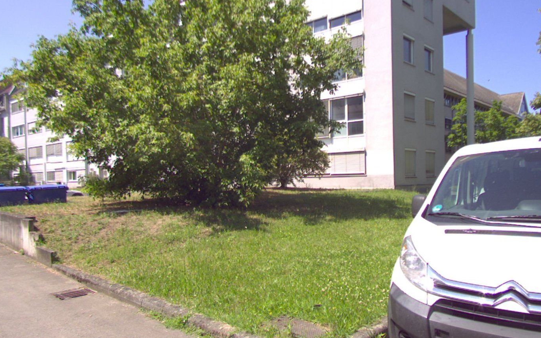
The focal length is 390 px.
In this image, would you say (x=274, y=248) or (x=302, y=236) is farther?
(x=302, y=236)

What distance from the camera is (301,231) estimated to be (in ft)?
28.3

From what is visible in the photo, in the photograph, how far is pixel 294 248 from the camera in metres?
7.42

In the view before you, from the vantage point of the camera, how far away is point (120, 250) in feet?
25.9

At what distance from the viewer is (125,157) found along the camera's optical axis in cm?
1074

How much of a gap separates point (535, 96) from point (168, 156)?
35.9 meters

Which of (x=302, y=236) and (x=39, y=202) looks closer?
(x=302, y=236)

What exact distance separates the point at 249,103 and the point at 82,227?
4.82 metres

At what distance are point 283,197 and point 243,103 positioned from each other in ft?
29.7

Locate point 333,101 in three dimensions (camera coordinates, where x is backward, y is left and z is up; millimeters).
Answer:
(-10873, -1750, 1810)

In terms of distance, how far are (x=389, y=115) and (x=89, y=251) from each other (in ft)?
54.3

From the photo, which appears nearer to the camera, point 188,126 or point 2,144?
point 188,126

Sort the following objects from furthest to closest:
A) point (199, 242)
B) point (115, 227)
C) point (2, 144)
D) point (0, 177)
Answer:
point (2, 144) > point (0, 177) > point (115, 227) > point (199, 242)

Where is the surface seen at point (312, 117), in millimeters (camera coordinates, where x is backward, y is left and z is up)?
(-10176, -1084, 1287)

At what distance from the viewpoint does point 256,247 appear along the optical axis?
7584mm

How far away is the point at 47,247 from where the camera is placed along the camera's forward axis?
8182 millimetres

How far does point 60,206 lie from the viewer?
14.4 meters

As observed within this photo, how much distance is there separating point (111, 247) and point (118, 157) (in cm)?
397

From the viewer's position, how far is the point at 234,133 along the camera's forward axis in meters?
10.6

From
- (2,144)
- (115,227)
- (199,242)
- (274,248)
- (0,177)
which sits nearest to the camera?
(274,248)

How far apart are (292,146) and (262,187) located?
182 centimetres

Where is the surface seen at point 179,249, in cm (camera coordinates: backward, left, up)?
(-769, 177, -153)

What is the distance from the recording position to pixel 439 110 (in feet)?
80.7
